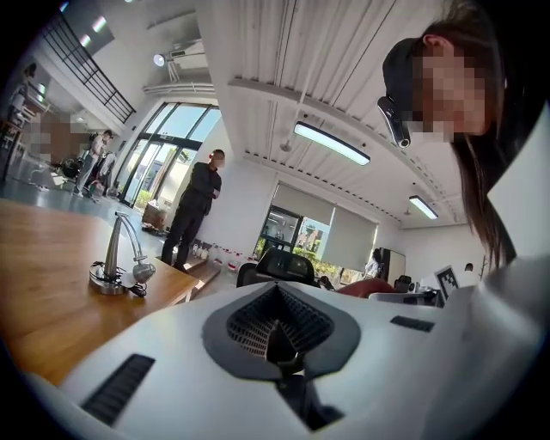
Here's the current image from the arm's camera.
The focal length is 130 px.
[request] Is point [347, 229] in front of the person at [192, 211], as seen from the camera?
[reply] No.
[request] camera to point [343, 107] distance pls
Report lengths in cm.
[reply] ~132.7 cm.
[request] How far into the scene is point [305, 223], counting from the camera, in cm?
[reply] ~361.2 cm.
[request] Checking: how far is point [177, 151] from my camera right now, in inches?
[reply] ~133.7 in.
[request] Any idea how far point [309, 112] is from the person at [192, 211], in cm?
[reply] ~201.2 cm.
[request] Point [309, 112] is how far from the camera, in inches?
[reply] ~55.5 in.
